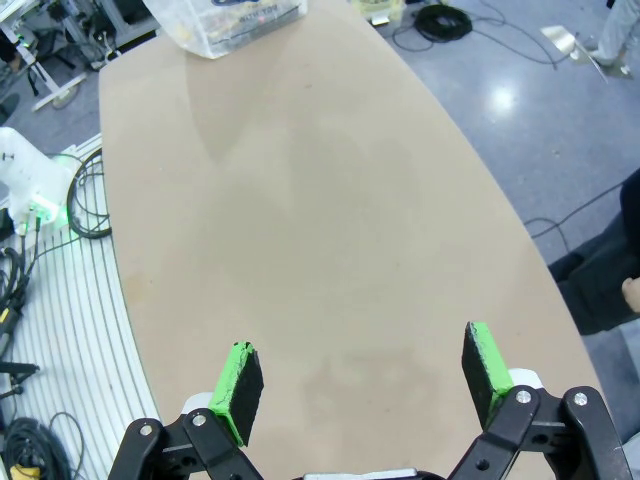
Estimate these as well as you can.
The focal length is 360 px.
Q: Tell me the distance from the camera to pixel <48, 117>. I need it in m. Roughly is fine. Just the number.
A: 1.6
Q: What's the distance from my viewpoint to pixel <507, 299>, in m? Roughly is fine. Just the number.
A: 0.4
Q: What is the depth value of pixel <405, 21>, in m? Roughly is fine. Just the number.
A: 1.6
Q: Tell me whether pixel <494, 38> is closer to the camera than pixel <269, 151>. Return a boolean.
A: False
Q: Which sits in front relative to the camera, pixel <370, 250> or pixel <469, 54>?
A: pixel <370, 250>
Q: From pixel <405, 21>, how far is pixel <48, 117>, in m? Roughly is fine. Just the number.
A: 2.1
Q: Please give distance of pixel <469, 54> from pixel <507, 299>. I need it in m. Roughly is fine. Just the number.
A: 1.6
